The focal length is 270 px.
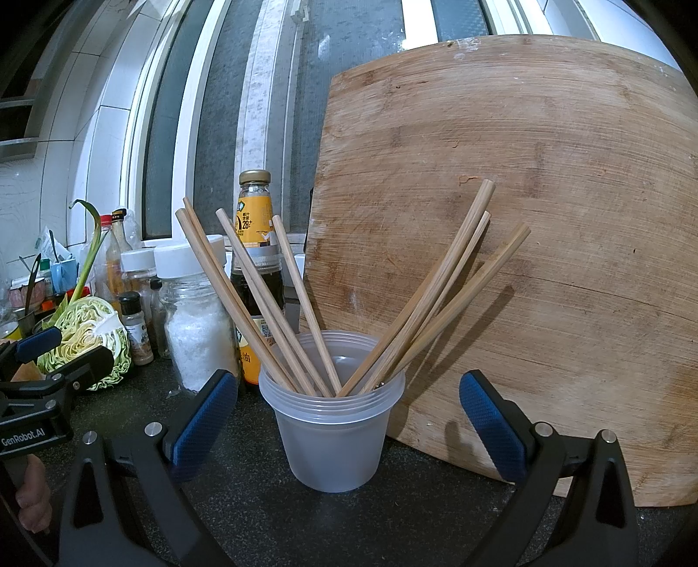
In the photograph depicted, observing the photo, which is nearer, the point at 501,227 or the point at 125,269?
the point at 501,227

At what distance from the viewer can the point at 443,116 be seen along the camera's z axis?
175 millimetres

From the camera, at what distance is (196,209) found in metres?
0.373

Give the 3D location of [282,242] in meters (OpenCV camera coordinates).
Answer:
(-0.059, -0.046, 0.228)

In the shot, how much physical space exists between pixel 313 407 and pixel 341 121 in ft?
0.883

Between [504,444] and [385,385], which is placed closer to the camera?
[504,444]

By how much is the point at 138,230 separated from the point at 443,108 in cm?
59.3

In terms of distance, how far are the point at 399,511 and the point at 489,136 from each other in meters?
0.284

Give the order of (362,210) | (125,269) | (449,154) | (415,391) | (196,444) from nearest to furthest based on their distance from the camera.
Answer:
1. (196,444)
2. (449,154)
3. (415,391)
4. (362,210)
5. (125,269)

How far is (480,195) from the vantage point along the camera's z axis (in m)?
0.119

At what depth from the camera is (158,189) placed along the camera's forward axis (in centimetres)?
43.0

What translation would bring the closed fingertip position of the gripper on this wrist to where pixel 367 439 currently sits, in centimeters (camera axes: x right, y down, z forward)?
(1.1, 5.6, 2.4)

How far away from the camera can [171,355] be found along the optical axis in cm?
23.8

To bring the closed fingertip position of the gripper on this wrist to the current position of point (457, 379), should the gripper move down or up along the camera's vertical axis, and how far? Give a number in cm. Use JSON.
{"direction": "down", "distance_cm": 2.7}

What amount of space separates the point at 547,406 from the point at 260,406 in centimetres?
27.1

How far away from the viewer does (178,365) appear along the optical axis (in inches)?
9.25

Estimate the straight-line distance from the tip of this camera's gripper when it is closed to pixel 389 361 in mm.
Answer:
25

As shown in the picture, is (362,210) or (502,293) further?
(362,210)

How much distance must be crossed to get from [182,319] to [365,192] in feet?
0.703

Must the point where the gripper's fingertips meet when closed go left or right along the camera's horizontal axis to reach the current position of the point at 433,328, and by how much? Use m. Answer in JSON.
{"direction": "right", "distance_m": 0.045}

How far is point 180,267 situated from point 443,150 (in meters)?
0.243

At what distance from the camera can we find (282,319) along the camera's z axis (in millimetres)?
191

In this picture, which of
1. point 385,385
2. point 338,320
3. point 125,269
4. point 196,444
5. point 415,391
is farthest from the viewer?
point 125,269

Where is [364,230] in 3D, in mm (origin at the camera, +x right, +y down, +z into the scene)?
(14, -57, 233)

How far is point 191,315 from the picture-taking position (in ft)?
0.747

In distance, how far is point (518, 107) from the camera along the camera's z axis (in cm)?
13.3

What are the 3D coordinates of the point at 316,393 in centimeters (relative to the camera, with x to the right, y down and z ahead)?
(-2.3, 7.2, 18.3)
